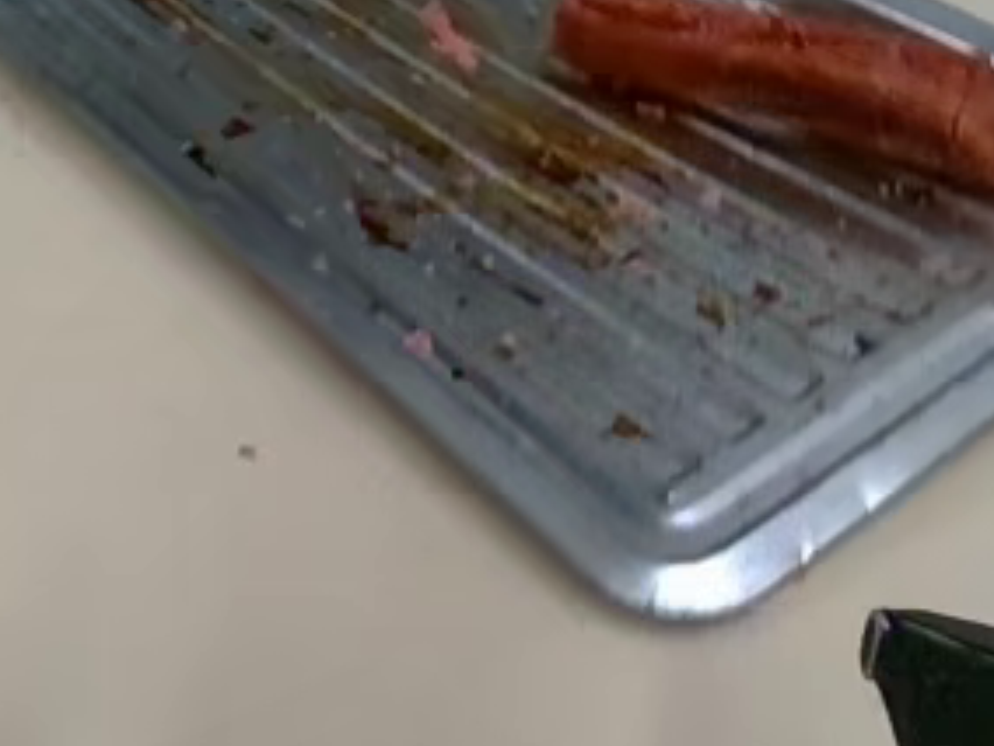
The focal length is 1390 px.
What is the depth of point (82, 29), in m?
0.286
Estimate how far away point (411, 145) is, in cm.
25.6
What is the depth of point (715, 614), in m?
0.182
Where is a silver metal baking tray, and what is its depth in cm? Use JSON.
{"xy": [698, 337], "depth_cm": 22.0}
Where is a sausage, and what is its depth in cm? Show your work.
Position in the image: (894, 96)
Edge pixels: (802, 128), (834, 17)
Apparent size = sqrt((834 - 802)^2 + (128 - 17)^2) = 116 px
Actual size ≈ 2.0 cm
Depth = focal length * actual size / apparent size = 1390 * 2.0 / 116 = 24.0 cm
